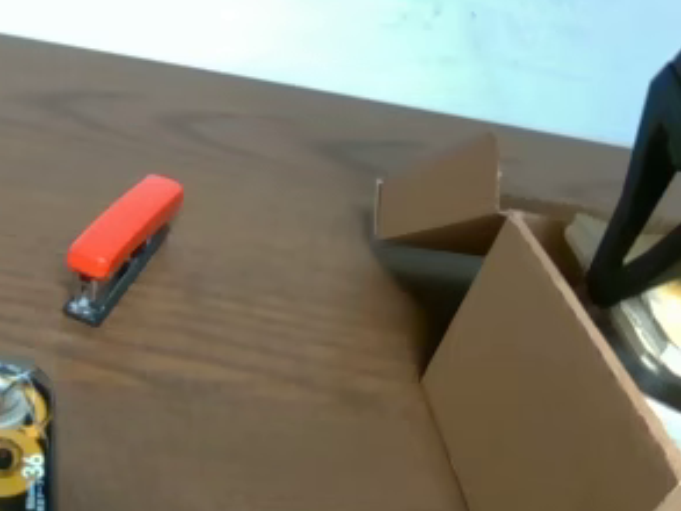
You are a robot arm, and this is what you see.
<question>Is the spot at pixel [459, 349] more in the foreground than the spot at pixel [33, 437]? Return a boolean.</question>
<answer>False</answer>
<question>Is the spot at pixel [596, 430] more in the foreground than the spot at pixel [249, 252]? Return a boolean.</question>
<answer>True</answer>
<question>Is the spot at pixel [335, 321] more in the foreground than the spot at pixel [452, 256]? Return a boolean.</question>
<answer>True</answer>
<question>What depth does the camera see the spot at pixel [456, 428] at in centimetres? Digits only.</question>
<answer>33.7</answer>
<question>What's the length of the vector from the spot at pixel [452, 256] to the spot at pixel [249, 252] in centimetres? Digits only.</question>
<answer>13.3</answer>
